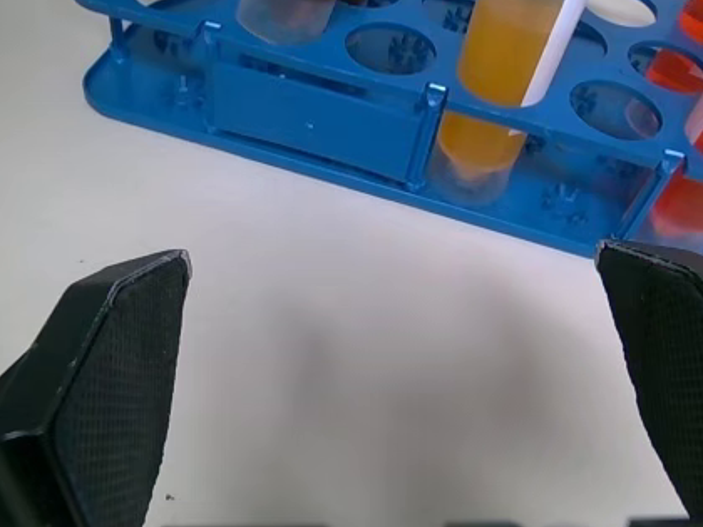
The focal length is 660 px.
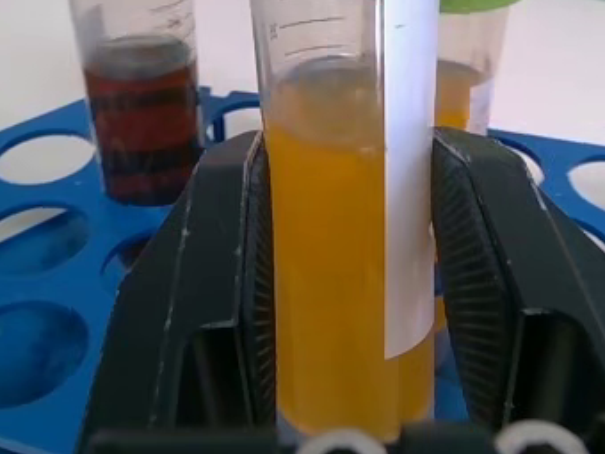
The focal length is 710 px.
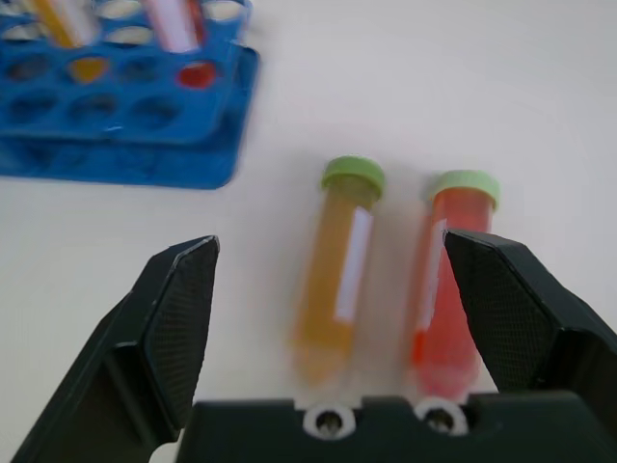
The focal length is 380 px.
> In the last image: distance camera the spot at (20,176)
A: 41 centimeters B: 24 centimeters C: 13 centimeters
B
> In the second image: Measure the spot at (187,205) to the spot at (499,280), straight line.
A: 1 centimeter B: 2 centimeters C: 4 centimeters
C
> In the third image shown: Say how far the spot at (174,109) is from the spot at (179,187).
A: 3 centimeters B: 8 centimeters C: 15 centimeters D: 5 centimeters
D
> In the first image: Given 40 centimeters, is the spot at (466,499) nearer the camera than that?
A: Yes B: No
A
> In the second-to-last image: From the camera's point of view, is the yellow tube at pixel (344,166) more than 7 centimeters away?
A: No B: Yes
B
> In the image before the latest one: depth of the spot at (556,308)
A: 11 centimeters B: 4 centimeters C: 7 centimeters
C
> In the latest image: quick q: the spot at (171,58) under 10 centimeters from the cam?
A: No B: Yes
A
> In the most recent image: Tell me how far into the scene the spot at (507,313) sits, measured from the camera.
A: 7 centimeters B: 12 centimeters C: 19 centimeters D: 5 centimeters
A
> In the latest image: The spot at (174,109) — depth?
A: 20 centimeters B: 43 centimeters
A
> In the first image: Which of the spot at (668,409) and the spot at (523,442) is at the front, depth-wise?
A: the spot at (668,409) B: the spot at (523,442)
A
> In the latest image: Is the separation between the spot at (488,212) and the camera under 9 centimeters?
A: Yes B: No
B
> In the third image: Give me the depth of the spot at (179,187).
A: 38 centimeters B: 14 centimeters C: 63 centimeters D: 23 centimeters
D
